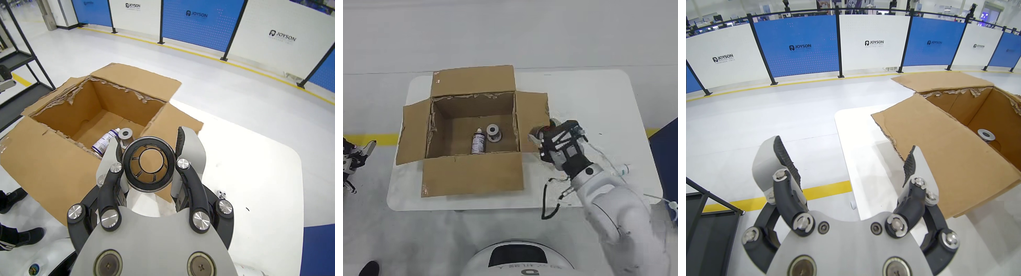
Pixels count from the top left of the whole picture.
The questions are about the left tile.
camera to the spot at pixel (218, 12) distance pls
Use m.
Around 1.98 meters.

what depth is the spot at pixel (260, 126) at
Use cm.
Around 146 centimeters.

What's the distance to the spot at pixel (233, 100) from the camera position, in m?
Around 1.71 meters.

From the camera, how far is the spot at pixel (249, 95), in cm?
Around 180 centimeters.

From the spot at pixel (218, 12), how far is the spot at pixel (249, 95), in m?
Around 1.53 meters.

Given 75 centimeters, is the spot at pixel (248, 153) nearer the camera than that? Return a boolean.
True

